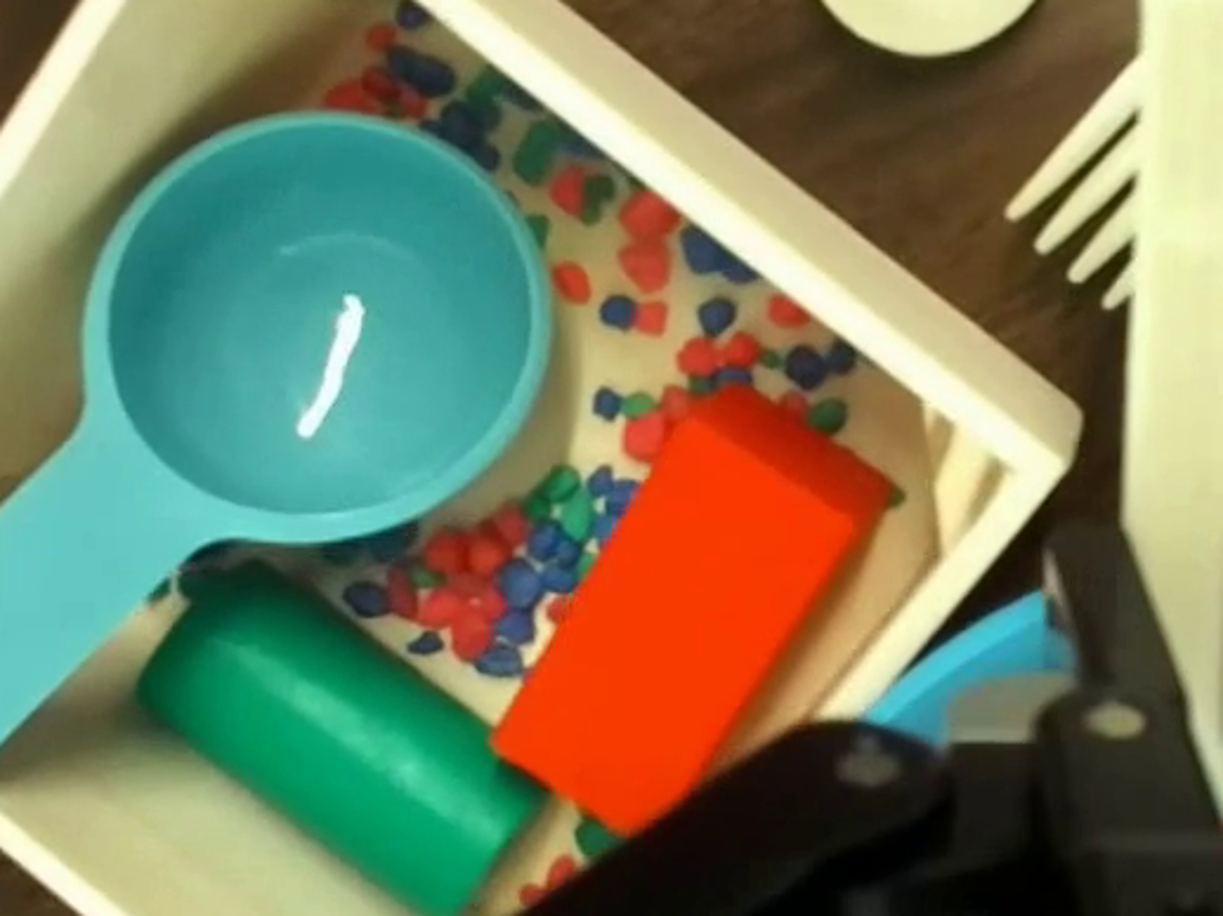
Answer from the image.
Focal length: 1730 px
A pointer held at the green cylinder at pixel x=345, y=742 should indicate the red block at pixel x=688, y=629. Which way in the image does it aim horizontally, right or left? Right.
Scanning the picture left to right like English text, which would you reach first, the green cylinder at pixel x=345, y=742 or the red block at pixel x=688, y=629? The green cylinder.
